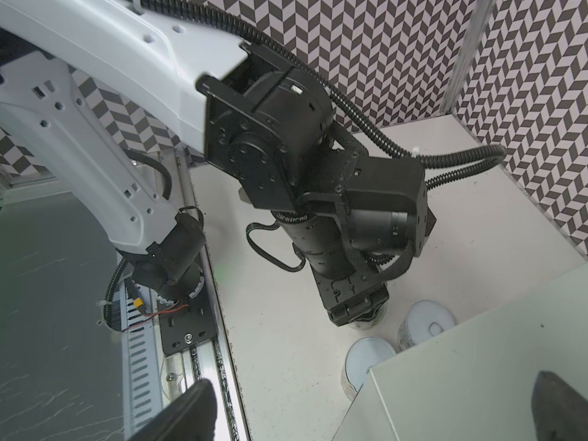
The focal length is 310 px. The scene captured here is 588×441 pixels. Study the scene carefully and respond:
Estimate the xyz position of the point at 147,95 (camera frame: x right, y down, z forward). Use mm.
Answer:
(-90, -75, 222)

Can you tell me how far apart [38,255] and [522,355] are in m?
0.693

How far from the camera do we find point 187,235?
444mm

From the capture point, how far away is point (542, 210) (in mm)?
614

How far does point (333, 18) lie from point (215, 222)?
0.443m

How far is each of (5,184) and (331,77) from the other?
64.4cm

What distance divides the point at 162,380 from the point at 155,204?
0.753ft

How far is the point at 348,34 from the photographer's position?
0.640 m

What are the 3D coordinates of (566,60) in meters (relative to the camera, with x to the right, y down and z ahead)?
(0.533, -0.296, 0.508)

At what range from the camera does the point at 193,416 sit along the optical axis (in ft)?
0.304

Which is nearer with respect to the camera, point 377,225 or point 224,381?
point 377,225

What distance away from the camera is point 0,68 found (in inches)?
11.37

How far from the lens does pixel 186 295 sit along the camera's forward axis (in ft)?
1.682

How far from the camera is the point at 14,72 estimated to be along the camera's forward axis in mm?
296

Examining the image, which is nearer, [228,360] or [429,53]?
[228,360]

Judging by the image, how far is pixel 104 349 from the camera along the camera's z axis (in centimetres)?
50.2

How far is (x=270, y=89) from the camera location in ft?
0.663

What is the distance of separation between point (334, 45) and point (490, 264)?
0.531 metres

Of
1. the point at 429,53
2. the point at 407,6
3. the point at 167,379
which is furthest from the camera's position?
the point at 429,53

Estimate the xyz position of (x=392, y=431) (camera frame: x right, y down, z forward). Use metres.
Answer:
(0.041, 0.082, 0.122)

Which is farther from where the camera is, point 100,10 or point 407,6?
point 407,6

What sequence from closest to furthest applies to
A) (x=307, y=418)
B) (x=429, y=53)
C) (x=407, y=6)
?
(x=307, y=418), (x=407, y=6), (x=429, y=53)

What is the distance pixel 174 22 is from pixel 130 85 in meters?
0.047
